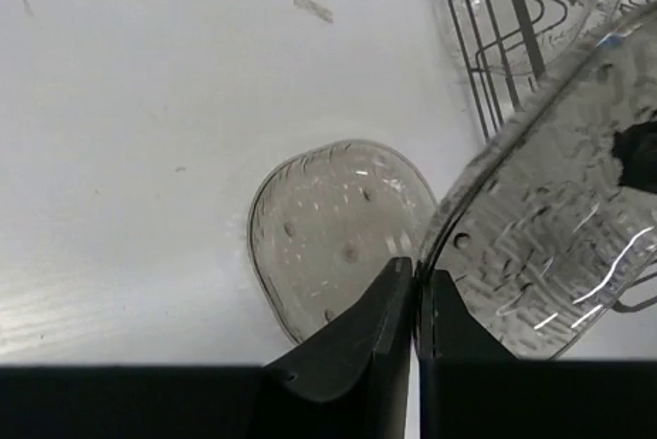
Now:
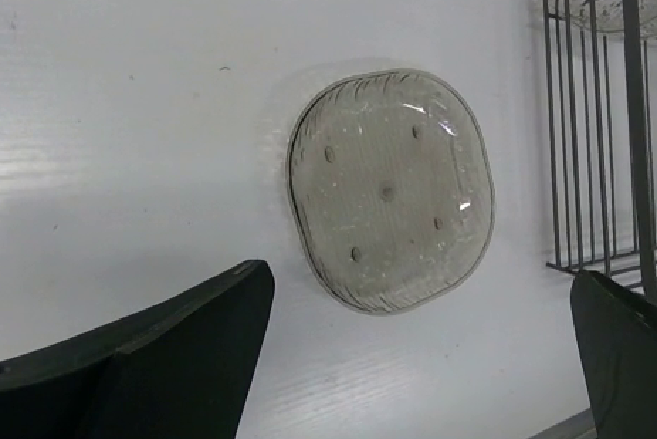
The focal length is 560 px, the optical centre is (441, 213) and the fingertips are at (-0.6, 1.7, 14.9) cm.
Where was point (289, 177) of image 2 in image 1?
[253, 255]
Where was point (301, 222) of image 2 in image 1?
[271, 294]
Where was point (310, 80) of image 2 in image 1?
[259, 165]
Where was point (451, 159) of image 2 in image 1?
[406, 213]
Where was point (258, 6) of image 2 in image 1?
[202, 109]
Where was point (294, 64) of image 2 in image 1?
[242, 153]
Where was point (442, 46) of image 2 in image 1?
[380, 115]
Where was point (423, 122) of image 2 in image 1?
[373, 185]
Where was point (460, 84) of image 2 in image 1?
[400, 145]
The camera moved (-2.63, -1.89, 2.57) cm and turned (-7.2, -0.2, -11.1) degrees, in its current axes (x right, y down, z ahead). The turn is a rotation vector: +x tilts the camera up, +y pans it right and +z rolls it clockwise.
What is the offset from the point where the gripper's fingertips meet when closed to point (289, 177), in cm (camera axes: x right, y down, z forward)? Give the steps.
Same point in image 1: (253, 255)
Lens distortion: small
With the camera's turn undone = (253, 255) rotated by (7.2, 0.2, 11.1) degrees = (257, 148)
Shift in x = 257 − 289 = -32 px
Pixels from centre = 257 − 441 = -184 px
Depth = (focal length × move right − pixels from centre × move ahead) ÷ shift = (560 × (-2.63) − (-184) × 2.57) ÷ (-32) = (-1472.8 − (-472.88)) ÷ (-32) = -999.92 ÷ (-32) = 31.2 cm
Right of the camera = (x − centre x) × depth ÷ focal length = (289 − 441) × 31.2 ÷ 560 = -8.5 cm
Down from the camera = (y − centre y) × depth ÷ focal length = (177 − 213) × 31.2 ÷ 560 = -2.0 cm
Offset = (right, down, depth) − fingertips = (-8.5, -2.0, 31.2) − (-0.6, 1.7, 14.9) = (-7.9, -3.7, 16.3) cm
Between the fingers? no
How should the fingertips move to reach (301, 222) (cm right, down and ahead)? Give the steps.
Same point in image 1: (271, 294)
Lens distortion: small
With the camera's turn undone = (271, 294) rotated by (7.2, 0.2, 11.1) degrees = (269, 190)
Shift in x = 269 − 301 = -32 px
Pixels from centre = 269 − 441 = -172 px
Depth = (focal length × move right − pixels from centre × move ahead) ÷ shift = (560 × (-2.63) − (-172) × 2.57) ÷ (-32) = (-1472.8 − (-442.04)) ÷ (-32) = -1030.76 ÷ (-32) = 32.2 cm
Right of the camera = (x − centre x) × depth ÷ focal length = (301 − 441) × 32.2 ÷ 560 = -8.1 cm
Down from the camera = (y − centre y) × depth ÷ focal length = (222 − 213) × 32.2 ÷ 560 = 0.5 cm
Offset = (right, down, depth) − fingertips = (-8.1, 0.5, 32.2) − (-0.6, 1.7, 14.9) = (-7.5, -1.2, 17.3) cm
Between the fingers? no
